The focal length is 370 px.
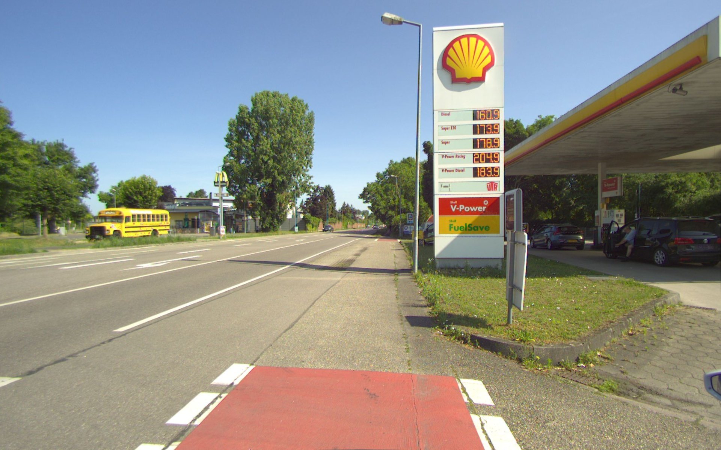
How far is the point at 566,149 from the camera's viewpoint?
18482 mm

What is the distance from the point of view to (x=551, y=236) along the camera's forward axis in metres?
20.4

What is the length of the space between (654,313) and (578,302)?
112cm

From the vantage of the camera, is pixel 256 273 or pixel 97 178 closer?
pixel 256 273

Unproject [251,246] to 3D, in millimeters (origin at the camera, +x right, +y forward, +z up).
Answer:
(-6006, 19879, -999)

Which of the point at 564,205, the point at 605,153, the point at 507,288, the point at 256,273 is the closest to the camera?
the point at 507,288

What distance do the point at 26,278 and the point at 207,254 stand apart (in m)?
6.96

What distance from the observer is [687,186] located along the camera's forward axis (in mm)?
30047

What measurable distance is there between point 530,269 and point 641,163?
18281mm

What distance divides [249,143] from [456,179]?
6086cm

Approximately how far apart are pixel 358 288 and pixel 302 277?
2.20 meters

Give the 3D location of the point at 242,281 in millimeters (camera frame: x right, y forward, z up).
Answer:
(-2844, 8676, -1207)

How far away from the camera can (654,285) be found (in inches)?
306

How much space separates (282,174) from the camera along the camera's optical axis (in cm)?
6703

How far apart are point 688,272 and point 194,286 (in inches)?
509

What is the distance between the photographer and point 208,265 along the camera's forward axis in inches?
450

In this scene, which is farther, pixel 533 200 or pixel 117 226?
pixel 533 200

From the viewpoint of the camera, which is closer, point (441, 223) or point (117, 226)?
point (441, 223)

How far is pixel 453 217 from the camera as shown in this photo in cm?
1103

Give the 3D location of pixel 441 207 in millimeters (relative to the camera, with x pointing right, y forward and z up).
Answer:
(2327, 11034, 572)

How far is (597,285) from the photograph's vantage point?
7.78 metres

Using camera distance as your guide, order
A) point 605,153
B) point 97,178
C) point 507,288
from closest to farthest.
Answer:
point 507,288 → point 605,153 → point 97,178

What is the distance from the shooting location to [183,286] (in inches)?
312
